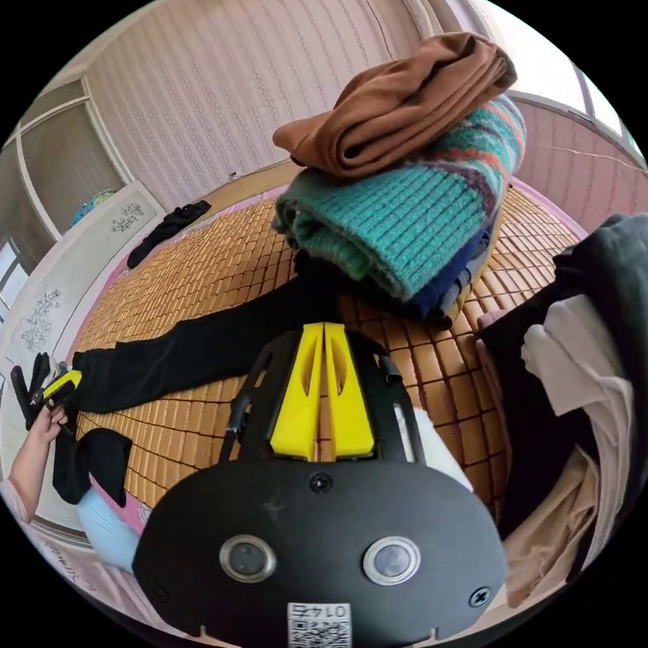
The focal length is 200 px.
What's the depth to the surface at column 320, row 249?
I'd estimate 17.6 centimetres.
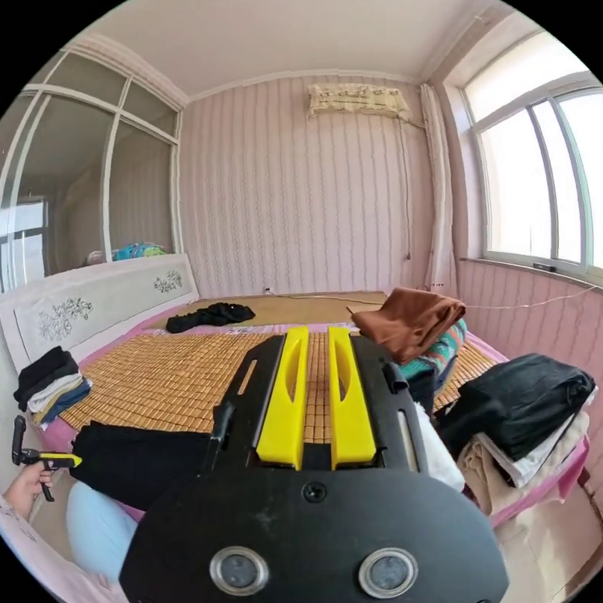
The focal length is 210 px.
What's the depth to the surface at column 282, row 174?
I'd estimate 210.0 centimetres.
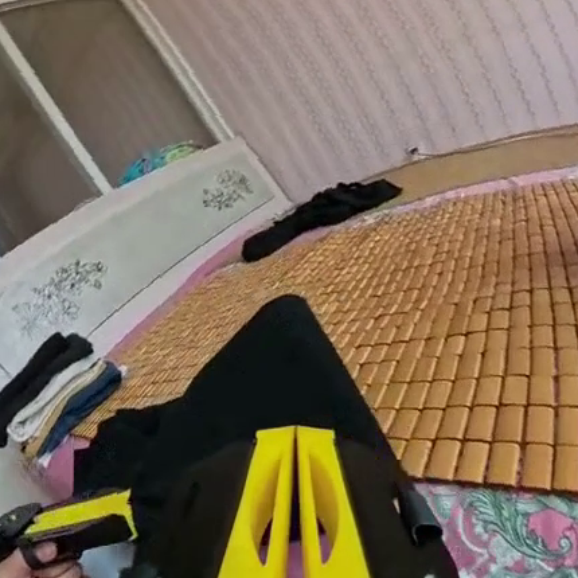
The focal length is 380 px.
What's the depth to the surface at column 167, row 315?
I'd estimate 146.4 centimetres.
